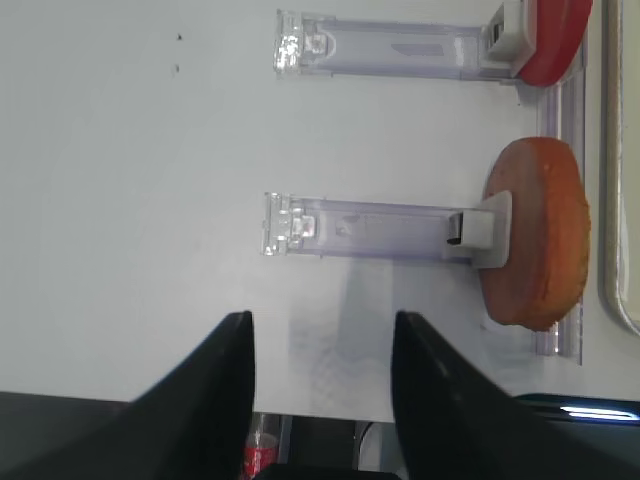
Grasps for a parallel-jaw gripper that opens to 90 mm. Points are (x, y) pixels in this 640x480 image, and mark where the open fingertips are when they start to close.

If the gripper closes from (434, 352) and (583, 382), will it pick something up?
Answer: No

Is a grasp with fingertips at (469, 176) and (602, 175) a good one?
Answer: Yes

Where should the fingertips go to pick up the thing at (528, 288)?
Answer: [[465, 188], [611, 203]]

